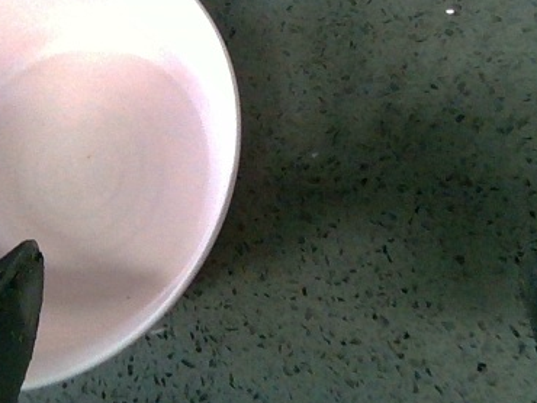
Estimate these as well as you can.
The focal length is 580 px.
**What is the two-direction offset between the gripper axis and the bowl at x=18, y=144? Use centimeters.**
7.8 cm left, 2.8 cm down.

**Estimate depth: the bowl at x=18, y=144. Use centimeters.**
~18.7 cm.

